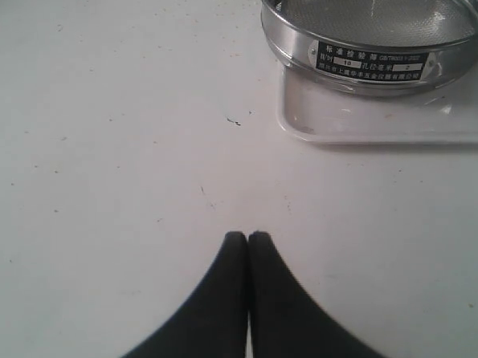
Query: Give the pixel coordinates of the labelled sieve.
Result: <370, 61>
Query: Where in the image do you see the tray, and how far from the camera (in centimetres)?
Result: <371, 124>, 29.9 cm
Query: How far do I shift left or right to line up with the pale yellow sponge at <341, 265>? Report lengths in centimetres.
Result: not in this picture
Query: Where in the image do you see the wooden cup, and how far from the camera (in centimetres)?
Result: no wooden cup in view
